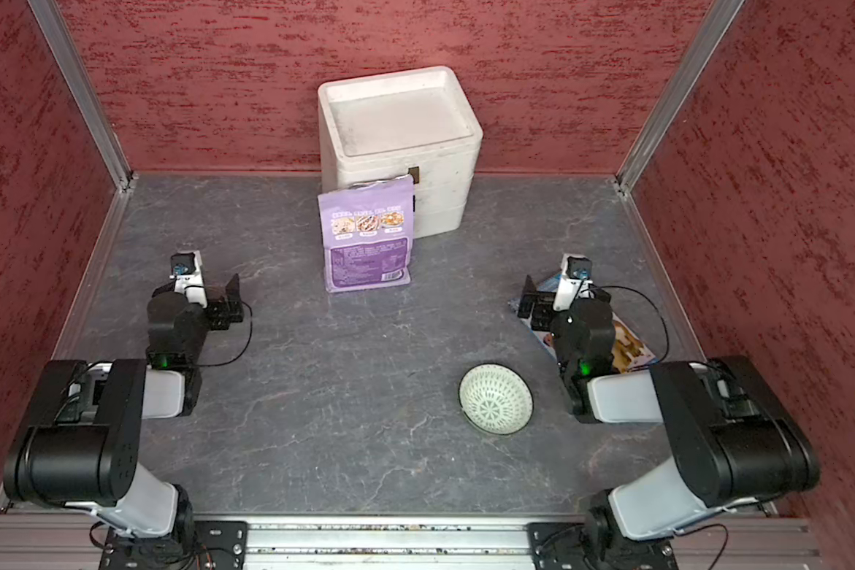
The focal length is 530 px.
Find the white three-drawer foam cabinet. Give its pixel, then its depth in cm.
(424, 125), 98.8 cm
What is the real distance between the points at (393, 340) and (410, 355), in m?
0.04
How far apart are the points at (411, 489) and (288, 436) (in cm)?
21.0
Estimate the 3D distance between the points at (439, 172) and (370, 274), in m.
0.23
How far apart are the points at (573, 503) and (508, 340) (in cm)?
27.5
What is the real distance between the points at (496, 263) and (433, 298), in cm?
16.2
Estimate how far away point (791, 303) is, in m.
0.81
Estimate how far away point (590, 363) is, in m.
0.74
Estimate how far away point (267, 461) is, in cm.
83.4
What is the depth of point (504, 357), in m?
0.95
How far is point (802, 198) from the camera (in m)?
0.79
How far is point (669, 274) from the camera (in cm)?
112.0
